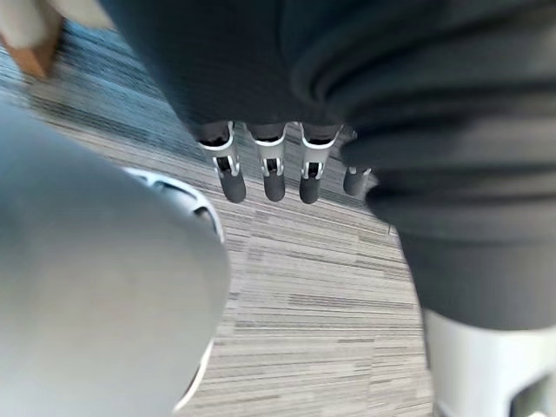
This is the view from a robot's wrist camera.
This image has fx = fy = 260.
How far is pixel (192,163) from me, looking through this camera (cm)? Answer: It's about 57.0 cm away.
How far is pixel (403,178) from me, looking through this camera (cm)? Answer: It's about 6.3 cm away.
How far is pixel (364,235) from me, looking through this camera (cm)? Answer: It's about 80.6 cm away.
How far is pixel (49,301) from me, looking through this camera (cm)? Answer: It's about 8.1 cm away.
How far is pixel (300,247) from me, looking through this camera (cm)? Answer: It's about 69.6 cm away.
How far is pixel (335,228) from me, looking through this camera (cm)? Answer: It's about 75.5 cm away.
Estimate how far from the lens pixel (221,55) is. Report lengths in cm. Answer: It's about 6.7 cm away.
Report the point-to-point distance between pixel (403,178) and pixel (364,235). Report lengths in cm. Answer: Close to 77.6 cm.
